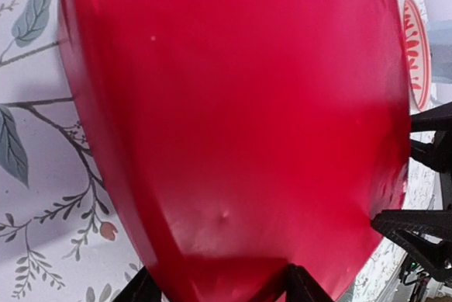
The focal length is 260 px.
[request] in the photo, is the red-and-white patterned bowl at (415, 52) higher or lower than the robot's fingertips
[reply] In the photo, the red-and-white patterned bowl at (415, 52) appears higher than the robot's fingertips.
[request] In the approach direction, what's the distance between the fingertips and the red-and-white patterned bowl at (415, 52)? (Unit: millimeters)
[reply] Looks like 196 mm.
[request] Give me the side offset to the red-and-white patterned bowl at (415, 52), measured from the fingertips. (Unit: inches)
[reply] For the red-and-white patterned bowl at (415, 52): 8.7 in right.
